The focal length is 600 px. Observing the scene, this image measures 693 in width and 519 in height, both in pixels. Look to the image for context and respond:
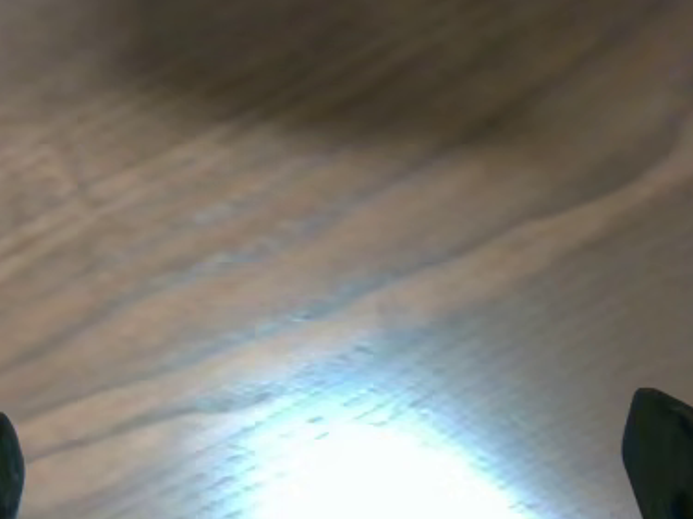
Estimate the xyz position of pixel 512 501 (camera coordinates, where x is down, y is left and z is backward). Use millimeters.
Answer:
(79, -54, -201)

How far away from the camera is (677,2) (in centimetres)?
18.2

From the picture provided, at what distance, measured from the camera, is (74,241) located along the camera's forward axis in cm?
18.7

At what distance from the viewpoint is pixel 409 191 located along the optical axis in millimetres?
188

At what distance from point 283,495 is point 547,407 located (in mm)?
90

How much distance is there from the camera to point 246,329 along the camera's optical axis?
0.19 meters

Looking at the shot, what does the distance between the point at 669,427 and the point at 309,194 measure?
12.2cm

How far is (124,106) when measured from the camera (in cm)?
18.2

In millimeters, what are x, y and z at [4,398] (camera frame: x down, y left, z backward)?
(46, 114, -193)

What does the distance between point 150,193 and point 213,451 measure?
0.09 meters

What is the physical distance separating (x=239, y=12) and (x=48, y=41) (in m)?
0.06

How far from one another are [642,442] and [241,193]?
0.425ft

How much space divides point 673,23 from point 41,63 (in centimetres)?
19.4

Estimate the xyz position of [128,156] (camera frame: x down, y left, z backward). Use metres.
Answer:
(-0.033, 0.069, -0.184)

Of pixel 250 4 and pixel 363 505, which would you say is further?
pixel 363 505

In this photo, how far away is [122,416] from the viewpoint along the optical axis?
19.5cm

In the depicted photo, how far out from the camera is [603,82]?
0.18m

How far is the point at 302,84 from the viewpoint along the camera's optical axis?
18.3 centimetres

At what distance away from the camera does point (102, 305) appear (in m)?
0.19
